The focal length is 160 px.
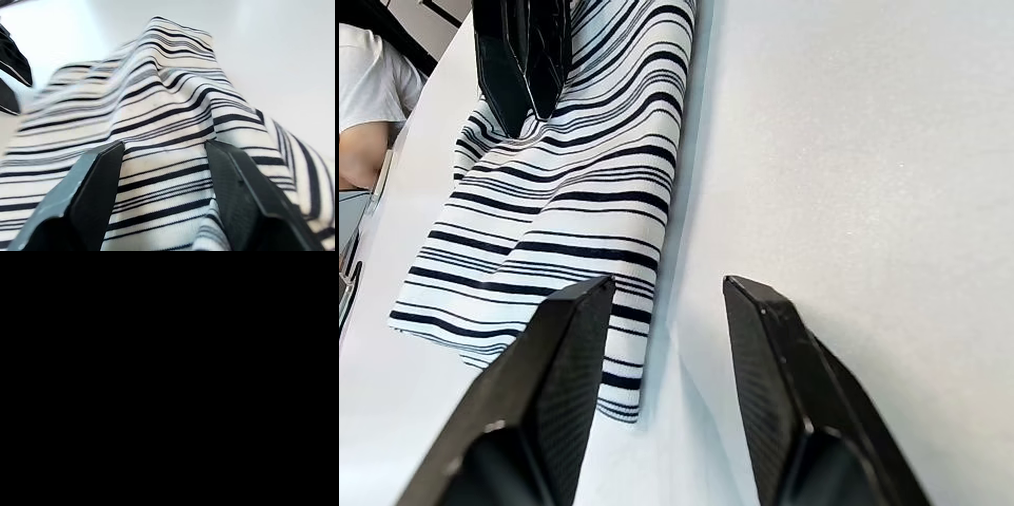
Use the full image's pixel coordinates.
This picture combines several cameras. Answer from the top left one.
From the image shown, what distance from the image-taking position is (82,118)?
13.2cm

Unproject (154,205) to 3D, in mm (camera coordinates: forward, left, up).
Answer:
(89, 7, -40)

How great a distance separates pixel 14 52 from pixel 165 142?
0.180 m

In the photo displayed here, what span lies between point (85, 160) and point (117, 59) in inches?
5.38

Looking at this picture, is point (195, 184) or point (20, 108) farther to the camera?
point (20, 108)

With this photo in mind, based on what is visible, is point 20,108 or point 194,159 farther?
point 20,108

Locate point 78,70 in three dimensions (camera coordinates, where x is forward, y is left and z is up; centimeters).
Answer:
(16.5, 9.1, 6.6)

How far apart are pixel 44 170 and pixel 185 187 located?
99 millimetres

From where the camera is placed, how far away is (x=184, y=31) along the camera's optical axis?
173 mm

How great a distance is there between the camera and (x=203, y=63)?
150 mm

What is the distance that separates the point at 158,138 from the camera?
4.30 inches

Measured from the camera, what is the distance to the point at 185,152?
0.101 metres

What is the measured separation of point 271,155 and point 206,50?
0.127 metres

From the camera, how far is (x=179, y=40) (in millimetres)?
164

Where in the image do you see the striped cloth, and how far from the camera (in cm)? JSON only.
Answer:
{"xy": [156, 104], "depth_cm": 11.5}

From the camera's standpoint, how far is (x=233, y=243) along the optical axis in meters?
0.061

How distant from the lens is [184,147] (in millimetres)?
104

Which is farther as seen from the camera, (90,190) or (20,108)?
(20,108)
